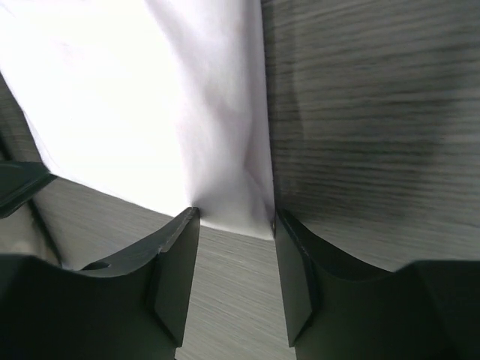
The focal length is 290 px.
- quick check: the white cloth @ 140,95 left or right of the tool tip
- left
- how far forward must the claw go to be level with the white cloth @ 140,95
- 0.051 m
